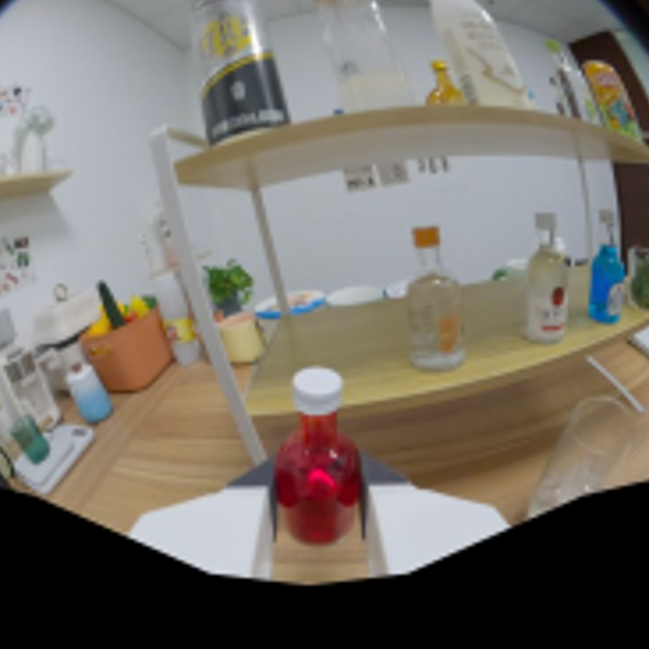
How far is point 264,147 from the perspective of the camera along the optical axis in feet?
0.46

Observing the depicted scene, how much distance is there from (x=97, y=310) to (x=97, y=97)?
0.99 metres

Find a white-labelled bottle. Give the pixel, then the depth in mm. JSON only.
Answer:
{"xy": [547, 289], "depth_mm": 178}

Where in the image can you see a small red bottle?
[317, 480]

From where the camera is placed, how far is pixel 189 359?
682 mm

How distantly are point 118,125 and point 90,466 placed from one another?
54.23 inches

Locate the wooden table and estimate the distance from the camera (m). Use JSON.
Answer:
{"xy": [196, 441], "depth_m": 0.418}

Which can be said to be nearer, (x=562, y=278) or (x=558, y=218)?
(x=562, y=278)

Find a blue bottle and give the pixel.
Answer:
(608,285)

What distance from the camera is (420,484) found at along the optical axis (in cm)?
28.8

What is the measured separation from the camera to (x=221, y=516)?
74 mm

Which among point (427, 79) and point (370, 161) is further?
point (427, 79)

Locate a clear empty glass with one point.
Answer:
(594, 452)

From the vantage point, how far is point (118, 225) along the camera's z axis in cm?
101.0

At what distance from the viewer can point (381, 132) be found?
145mm

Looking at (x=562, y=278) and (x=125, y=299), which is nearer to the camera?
(x=562, y=278)

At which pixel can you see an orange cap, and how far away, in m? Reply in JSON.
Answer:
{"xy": [427, 239], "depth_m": 0.181}

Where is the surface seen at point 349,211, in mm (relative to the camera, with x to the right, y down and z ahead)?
(162, -713, 1863)

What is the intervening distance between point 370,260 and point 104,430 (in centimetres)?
178.6

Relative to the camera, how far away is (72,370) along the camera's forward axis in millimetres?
465

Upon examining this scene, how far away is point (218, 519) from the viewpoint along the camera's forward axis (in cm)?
7.2

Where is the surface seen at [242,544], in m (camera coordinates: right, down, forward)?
(-0.020, 0.057, 0.062)

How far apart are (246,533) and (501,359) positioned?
199 mm
